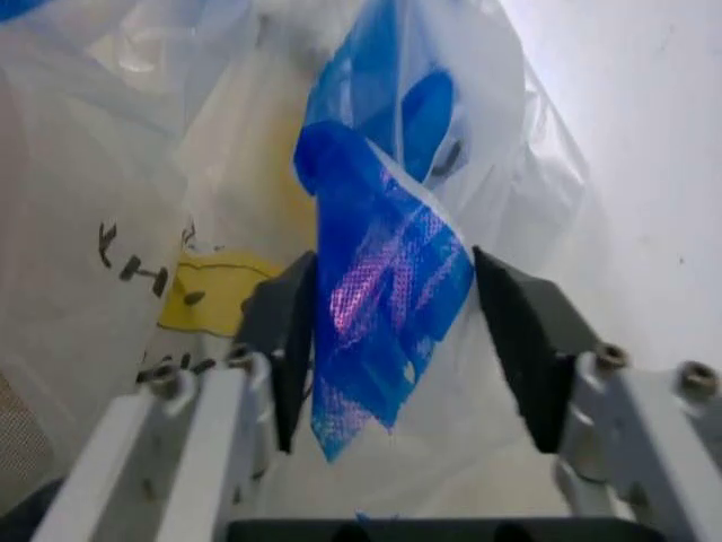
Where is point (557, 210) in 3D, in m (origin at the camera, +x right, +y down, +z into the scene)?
(0.127, -0.030, 0.232)

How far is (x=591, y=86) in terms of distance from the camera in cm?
21.7

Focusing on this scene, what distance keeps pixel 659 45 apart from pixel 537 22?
65 millimetres

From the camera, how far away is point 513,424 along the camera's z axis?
0.912ft

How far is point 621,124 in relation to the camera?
0.212m

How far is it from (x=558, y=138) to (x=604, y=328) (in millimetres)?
96

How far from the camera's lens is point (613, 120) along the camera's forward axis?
214mm

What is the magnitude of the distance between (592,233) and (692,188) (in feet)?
0.162

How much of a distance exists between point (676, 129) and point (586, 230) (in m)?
0.059

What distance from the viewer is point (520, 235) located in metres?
0.229

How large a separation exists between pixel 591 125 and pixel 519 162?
4.5 centimetres

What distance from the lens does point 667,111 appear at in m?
0.200

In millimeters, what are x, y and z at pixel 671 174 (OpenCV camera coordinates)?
(176, -41, 203)

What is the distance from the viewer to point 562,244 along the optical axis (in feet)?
0.783

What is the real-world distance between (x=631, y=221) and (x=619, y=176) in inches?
0.84

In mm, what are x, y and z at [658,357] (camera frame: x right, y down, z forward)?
(183, 39, 220)

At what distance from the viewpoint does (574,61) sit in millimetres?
219

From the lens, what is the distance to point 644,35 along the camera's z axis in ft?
0.654
